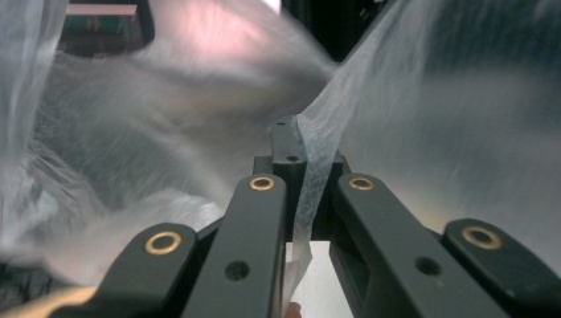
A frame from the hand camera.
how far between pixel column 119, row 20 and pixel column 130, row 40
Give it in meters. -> 0.09
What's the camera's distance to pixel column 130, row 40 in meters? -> 1.34
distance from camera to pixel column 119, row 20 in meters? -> 1.30
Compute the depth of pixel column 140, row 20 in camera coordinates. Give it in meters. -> 1.34
